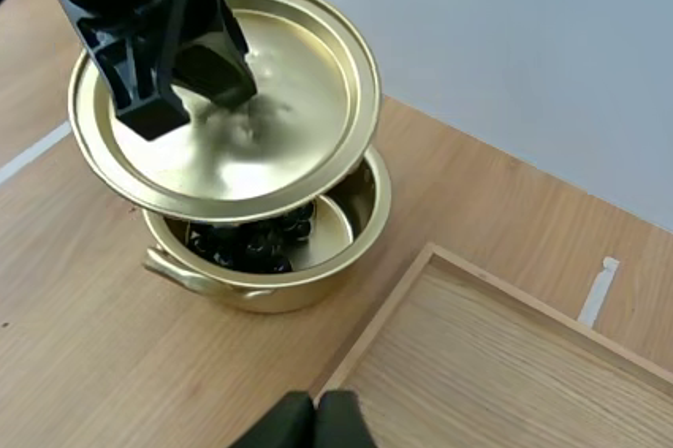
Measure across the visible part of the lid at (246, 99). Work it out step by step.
True size ≈ 16.8 cm
Endpoints: (102, 177), (359, 38)
Size in the image = √((359 − 102)² + (177 − 38)²) = 292 px
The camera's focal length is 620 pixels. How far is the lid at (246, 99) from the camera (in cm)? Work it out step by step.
Depth = focal length × true size ÷ size in the image = 620 × 16.8 ÷ 292 = 35.7 cm
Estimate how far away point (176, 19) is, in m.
0.229
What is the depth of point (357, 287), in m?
0.458
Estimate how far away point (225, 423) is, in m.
0.389
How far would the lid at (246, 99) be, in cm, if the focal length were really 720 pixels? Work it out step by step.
Depth = focal length × true size ÷ size in the image = 720 × 16.8 ÷ 292 = 41.4 cm
